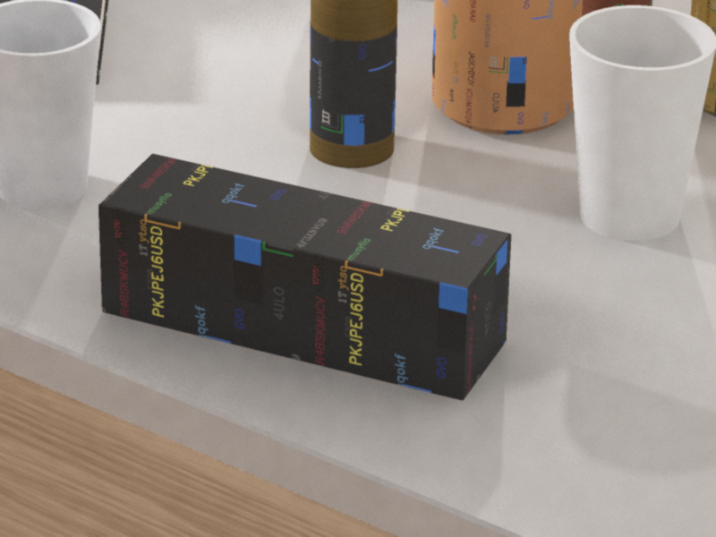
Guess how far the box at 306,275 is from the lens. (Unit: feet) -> Estimated at 4.7 ft.
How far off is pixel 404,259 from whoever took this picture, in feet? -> Approximately 4.6 ft.
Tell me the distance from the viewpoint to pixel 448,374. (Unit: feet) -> I'd estimate 4.7 ft.
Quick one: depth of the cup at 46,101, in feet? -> The depth is 5.1 ft.
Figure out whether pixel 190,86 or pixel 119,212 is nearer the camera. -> The nearer one is pixel 119,212.
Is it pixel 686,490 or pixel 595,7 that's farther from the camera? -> Looks like pixel 595,7.
